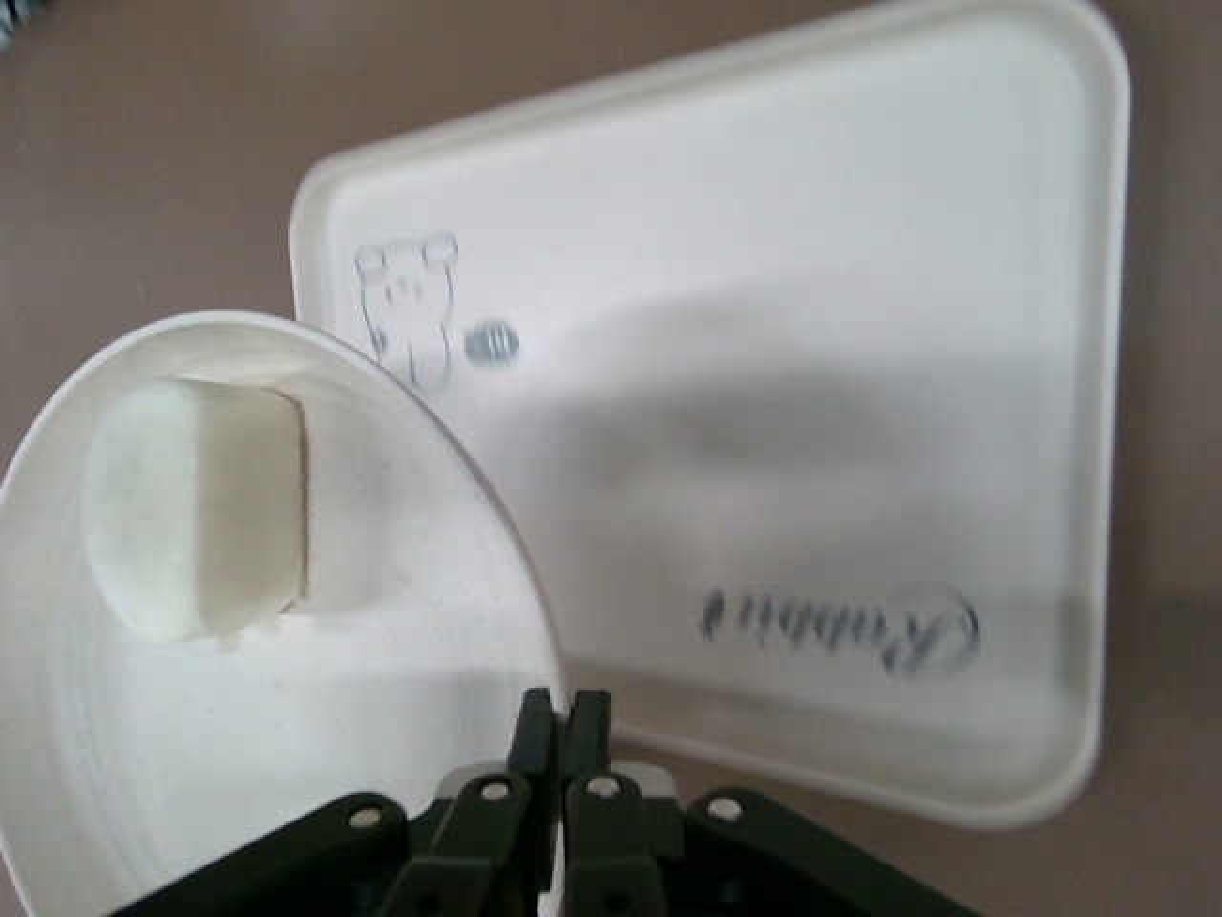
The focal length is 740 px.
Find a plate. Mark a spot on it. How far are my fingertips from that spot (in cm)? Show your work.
Where the fingertips would meet: pixel (566, 730), depth ~ 16.4 cm
Plate: pixel (757, 310), depth ~ 23.0 cm
Forward = object depth - fingertip depth = 23.0 - 16.4 = 6.6 cm
Right of the fingertips ~ 5.5 cm
Down from the fingertips ~ -10.7 cm
Distance = sqrt(forward**2 + right**2 + down**2) = sqrt(6.6**2 + 5.5**2 + (-10.7)**2) = 13.7 cm
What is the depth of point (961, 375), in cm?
20.3
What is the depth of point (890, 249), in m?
0.208
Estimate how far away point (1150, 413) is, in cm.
18.5
